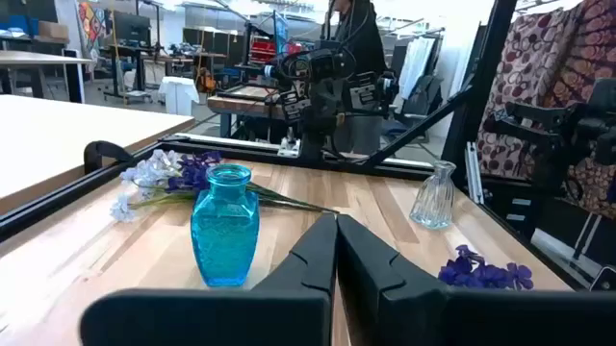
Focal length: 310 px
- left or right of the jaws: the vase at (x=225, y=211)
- Left.
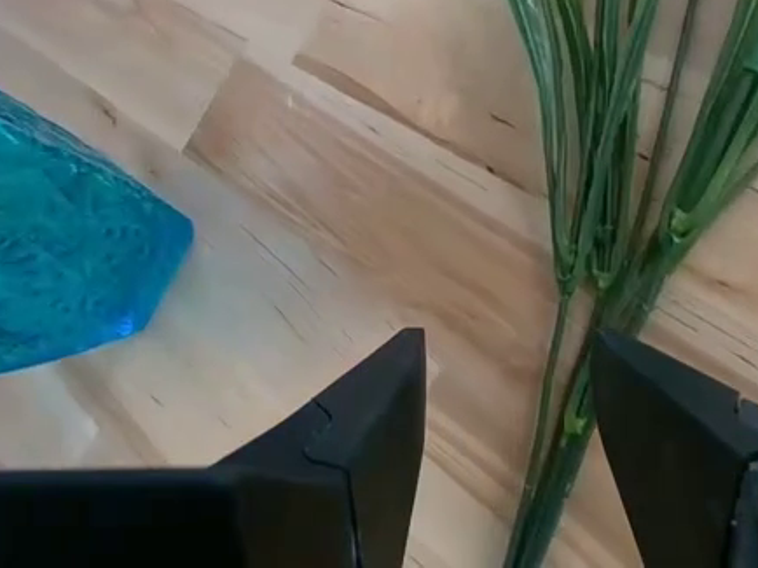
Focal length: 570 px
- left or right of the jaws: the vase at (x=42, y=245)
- Left.
